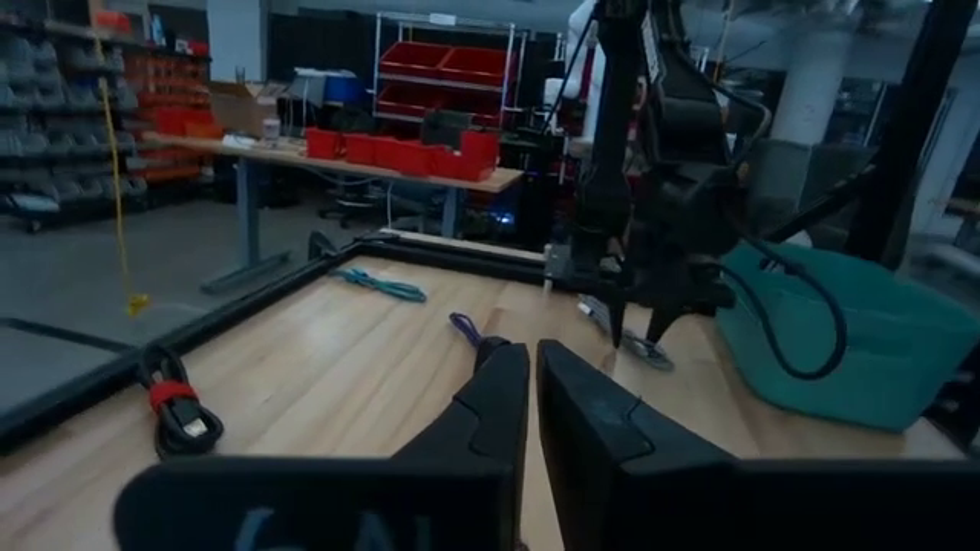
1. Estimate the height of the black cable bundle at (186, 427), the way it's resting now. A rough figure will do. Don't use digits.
one inch
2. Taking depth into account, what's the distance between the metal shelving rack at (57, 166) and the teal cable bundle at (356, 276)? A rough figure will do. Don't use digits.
one hundred forty-eight inches
